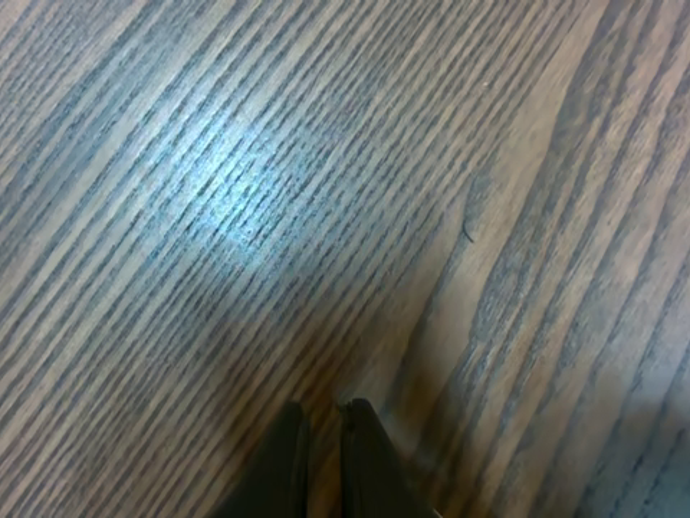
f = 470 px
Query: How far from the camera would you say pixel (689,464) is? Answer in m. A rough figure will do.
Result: 0.12 m, roughly.
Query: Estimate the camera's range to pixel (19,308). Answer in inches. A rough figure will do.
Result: Close to 4 in.
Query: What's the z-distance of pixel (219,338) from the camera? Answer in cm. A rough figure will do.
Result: Looks like 11 cm.
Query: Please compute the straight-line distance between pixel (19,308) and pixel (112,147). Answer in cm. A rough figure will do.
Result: Around 4 cm, point to point.
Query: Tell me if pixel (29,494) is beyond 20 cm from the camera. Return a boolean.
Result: False
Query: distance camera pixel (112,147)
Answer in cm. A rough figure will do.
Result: Around 11 cm.
